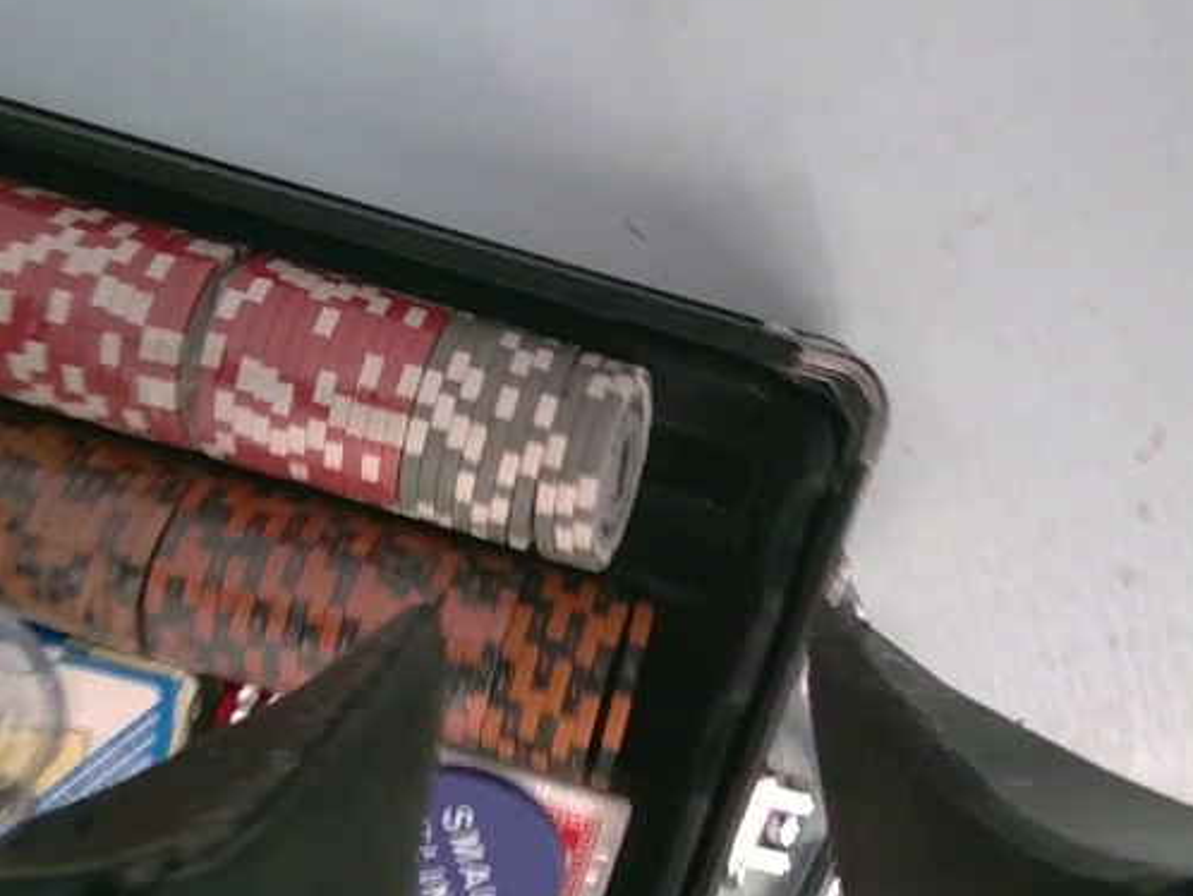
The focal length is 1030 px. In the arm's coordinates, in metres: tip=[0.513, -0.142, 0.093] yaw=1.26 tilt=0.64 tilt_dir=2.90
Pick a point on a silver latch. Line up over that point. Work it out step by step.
Silver latch: at (782, 808)
Spot straight below the gripper: (642, 526)
Error right in the picture ≈ 0.028 m
Error up in the picture ≈ -0.059 m
Picture right, in the arm's axes = (cos(yaw), sin(yaw)) = (cos(1.26), sin(1.26)) = (0.306, 0.952)
Picture up, in the arm's axes = (-sin(yaw), cos(yaw)) = (-0.952, 0.306)
Move = error right × picture right + error up × picture up = 0.028 × (0.306, 0.952) + (-0.059) × (-0.952, 0.306) = (0.065, 0.009) m
Target = tip + move = (0.513, -0.142) + (0.065, 0.009) = (0.578, -0.133) m
Length of the move = √(0.065² + 0.009²) = 0.066 m
Already lined up (within 0.02 m)? 0.066 ≥ 0.02, so no
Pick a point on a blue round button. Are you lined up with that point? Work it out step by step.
Blue round button: at (492, 858)
Spot straight below the gripper: (642, 526)
Error right in the picture ≈ -0.033 m
Error up in the picture ≈ -0.075 m
Picture right, in the arm's axes = (cos(yaw), sin(yaw)) = (cos(1.26), sin(1.26)) = (0.306, 0.952)
Picture up, in the arm's axes = (-sin(yaw), cos(yaw)) = (-0.952, 0.306)
Move = error right × picture right + error up × picture up = -0.033 × (0.306, 0.952) + (-0.075) × (-0.952, 0.306) = (0.061, -0.054) m
Target = tip + move = (0.513, -0.142) + (0.061, -0.054) = (0.574, -0.196) m
Length of the move = √(0.061² + (-0.054)²) = 0.081 m
Lined up (within 0.02 m)? 0.081 ≥ 0.02, so no
